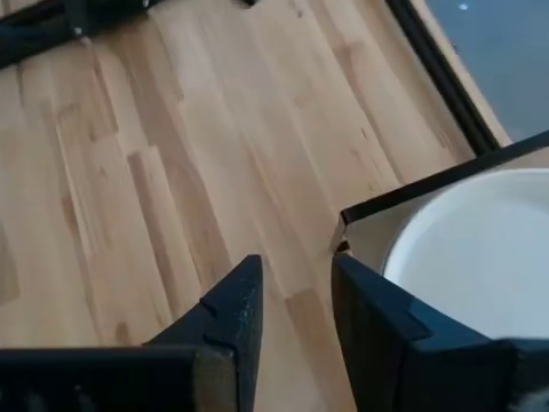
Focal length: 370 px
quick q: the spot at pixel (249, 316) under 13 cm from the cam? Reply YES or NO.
YES
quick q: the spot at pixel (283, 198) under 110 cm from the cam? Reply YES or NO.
YES
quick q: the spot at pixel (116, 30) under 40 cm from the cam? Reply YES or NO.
NO
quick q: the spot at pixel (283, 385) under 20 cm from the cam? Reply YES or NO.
NO
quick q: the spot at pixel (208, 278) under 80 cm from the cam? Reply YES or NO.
YES
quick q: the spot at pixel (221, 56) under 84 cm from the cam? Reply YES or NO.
YES
